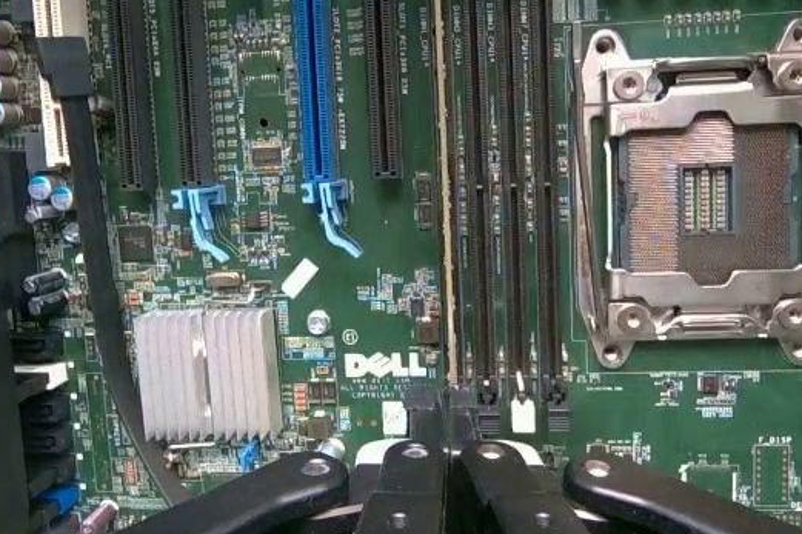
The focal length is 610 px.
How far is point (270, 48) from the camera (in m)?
0.193
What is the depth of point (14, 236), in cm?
19.5
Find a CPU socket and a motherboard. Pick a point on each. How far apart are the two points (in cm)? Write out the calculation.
CPU socket: at (707, 168), depth: about 17.9 cm
Motherboard: at (488, 117), depth: about 18.5 cm
Gap in the image plane: about 6.6 cm
Depth gap = 18.5 - 17.9 = 0.6 cm
Distance = sqrt(gap in the image plane^2 + depth gap^2) = sqrt(6.6^2 + 0.6^2) = 6.6 cm
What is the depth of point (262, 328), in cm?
19.2
